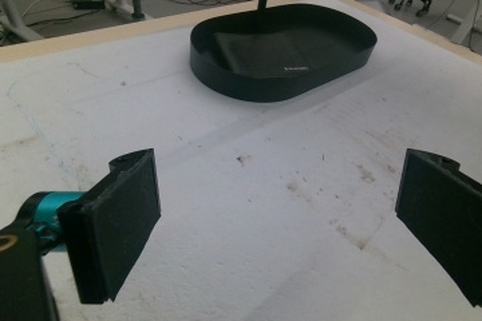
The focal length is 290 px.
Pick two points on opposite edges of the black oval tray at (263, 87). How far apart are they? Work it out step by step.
Real span ~ 24.6 cm
Edges: (191, 48), (370, 56)
Apparent span = sqrt((370 - 191)**2 + (56 - 48)**2) = 179 px
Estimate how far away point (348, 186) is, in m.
0.254
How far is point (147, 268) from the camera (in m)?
0.181
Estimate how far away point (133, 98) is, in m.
0.291
